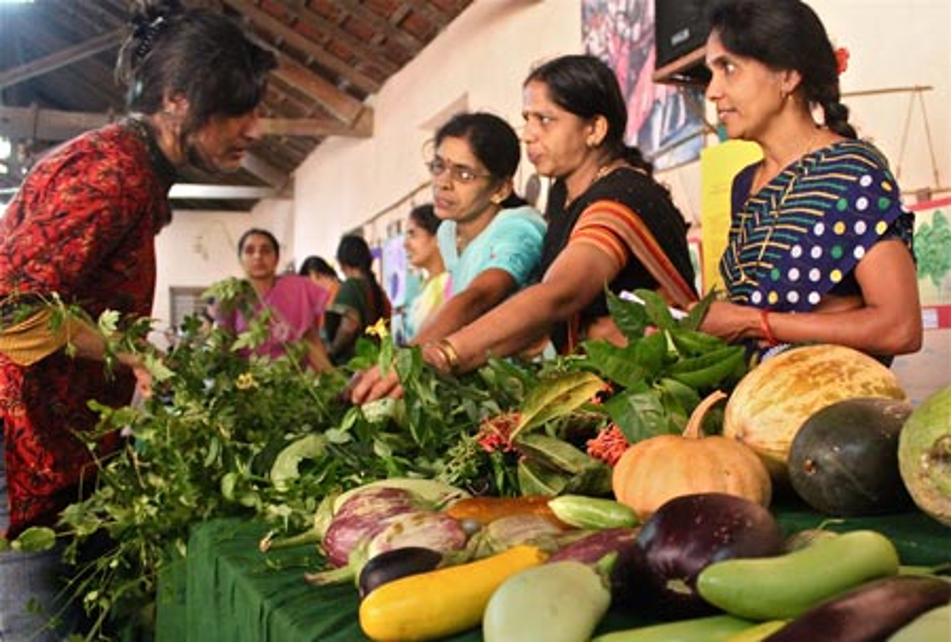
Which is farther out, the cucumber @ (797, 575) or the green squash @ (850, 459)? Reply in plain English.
Of the cucumber @ (797, 575) and the green squash @ (850, 459), the camera is farther from the green squash.
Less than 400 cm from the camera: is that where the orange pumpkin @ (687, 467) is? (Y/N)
Y
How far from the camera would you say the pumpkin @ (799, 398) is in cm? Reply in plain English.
From the lens, the pumpkin @ (799, 398) is about 197 cm away.
